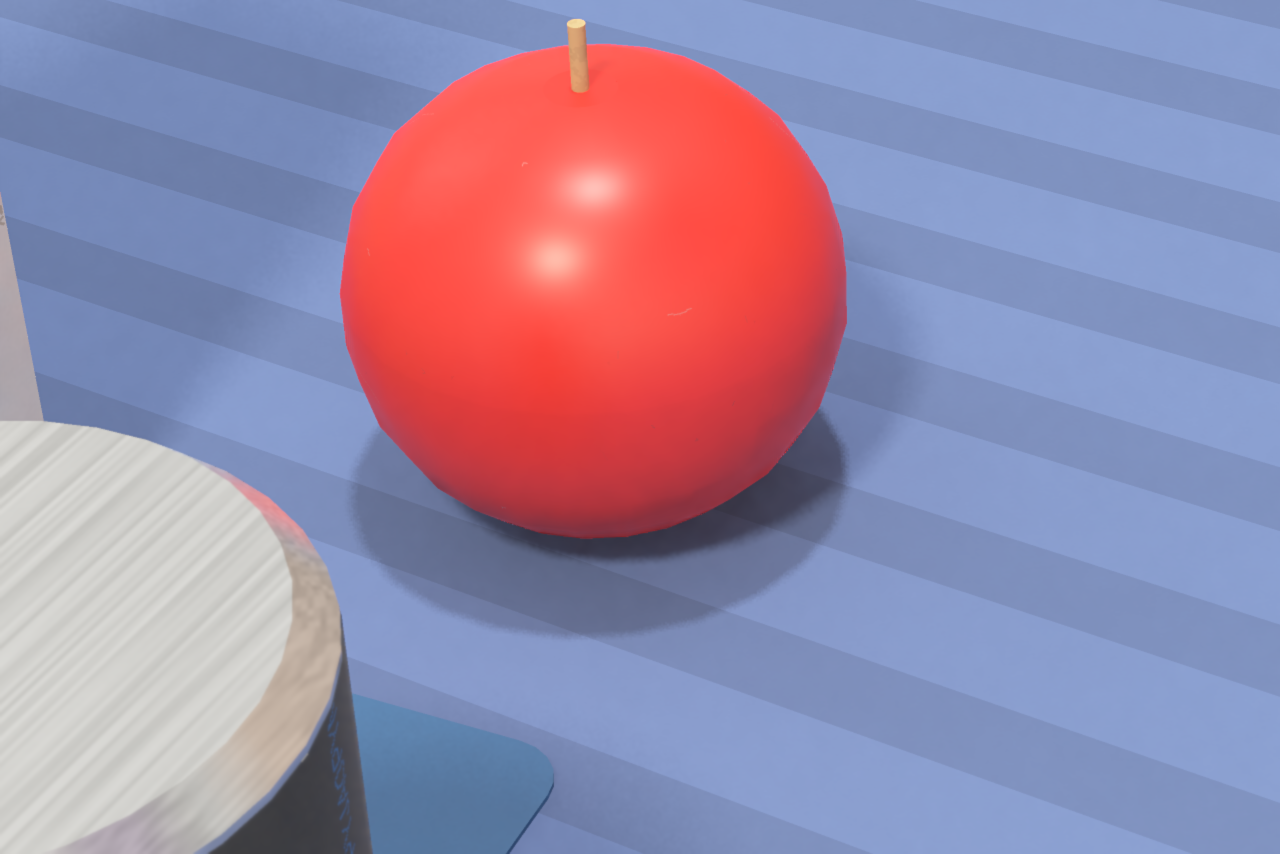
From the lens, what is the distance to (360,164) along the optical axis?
579 millimetres

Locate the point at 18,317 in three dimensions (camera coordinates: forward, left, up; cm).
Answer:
(46.6, 8.6, 1.5)

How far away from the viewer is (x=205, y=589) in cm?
30.8

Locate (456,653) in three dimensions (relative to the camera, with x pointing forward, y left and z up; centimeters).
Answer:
(47.2, 2.6, -3.2)

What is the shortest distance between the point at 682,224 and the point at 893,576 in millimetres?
65

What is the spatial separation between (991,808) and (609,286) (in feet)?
0.281

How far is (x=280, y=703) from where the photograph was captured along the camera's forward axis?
0.971ft

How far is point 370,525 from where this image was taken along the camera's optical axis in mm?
497

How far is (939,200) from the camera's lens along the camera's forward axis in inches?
22.09

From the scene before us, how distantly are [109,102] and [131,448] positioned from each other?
11.22 inches

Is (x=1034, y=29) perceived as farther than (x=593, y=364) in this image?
Yes

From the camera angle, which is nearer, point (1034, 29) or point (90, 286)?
point (90, 286)

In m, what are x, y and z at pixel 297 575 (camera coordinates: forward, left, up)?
(0.310, 0.032, -0.014)

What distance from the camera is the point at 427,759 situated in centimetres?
45.3

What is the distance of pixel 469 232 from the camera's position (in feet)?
1.485

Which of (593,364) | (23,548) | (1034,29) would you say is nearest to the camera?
(23,548)

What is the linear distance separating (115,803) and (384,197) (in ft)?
0.631

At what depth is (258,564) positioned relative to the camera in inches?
12.21

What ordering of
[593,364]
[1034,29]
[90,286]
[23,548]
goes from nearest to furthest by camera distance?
1. [23,548]
2. [593,364]
3. [90,286]
4. [1034,29]

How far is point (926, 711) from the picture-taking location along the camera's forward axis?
45.7 centimetres

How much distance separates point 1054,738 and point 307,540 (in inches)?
6.36

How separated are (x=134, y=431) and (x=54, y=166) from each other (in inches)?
3.28
